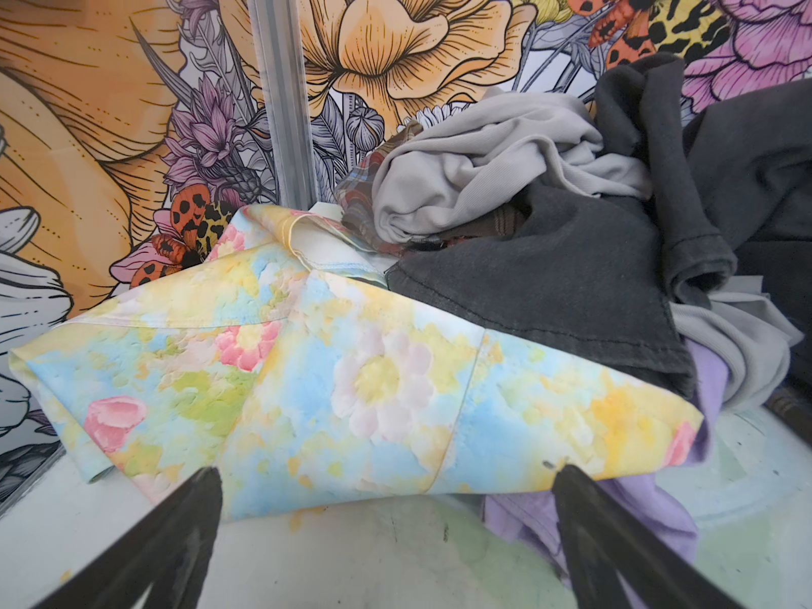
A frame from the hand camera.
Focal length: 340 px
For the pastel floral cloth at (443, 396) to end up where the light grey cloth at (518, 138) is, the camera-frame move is 2.3 inches right, 5.2 inches up and 2.6 inches forward.
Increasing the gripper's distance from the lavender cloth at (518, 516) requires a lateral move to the left.
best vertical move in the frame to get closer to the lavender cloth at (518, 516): down
